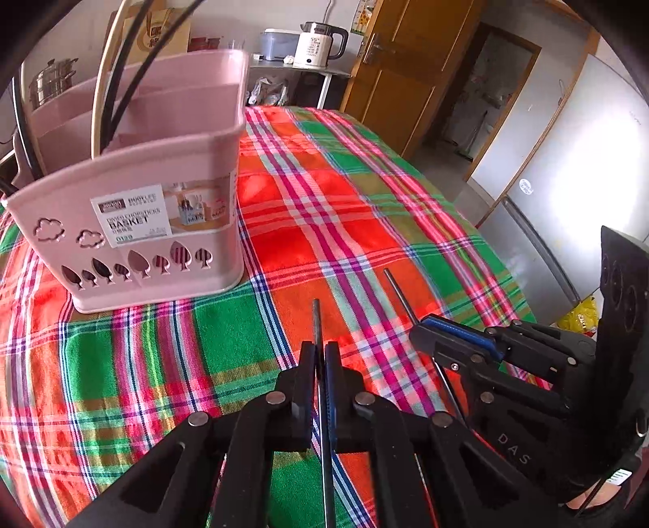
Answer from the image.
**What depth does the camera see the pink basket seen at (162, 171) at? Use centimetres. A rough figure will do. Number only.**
8

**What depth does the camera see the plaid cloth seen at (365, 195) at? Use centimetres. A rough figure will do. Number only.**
26

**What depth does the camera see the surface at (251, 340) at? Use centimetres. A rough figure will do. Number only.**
15

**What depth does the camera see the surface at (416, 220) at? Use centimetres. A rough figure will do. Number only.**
26

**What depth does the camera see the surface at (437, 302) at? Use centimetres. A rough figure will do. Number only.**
20

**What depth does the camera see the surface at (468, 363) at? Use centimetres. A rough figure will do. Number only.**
11

